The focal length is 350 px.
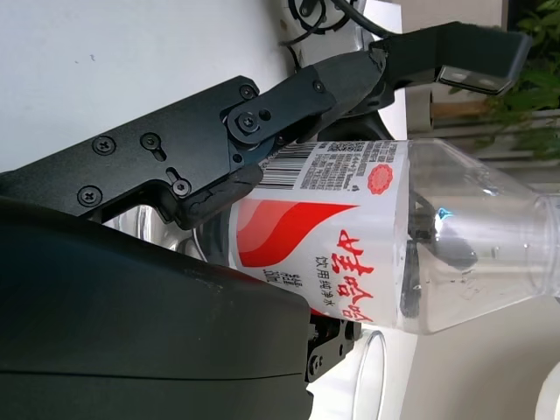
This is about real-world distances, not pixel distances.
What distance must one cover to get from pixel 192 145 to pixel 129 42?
100 mm

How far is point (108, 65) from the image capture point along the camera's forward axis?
0.137 meters

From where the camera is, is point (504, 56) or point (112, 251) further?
point (504, 56)

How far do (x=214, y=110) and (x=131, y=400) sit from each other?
0.195 ft

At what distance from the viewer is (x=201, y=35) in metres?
0.179

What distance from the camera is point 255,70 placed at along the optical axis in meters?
0.220

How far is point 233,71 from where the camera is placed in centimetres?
20.1

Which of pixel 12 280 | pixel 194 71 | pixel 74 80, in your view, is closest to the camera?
pixel 12 280

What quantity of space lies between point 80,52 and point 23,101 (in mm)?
30

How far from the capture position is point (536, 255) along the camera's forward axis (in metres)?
0.081

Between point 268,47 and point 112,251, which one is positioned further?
point 268,47

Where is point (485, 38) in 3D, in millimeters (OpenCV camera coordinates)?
(121, -105, 208)

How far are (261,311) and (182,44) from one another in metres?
0.147

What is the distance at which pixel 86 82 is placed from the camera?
5.10 inches

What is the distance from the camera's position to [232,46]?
7.85 inches

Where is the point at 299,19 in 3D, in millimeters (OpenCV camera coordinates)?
(8, -123, 220)

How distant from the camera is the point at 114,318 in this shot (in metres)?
0.052

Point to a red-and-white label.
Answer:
(342, 237)
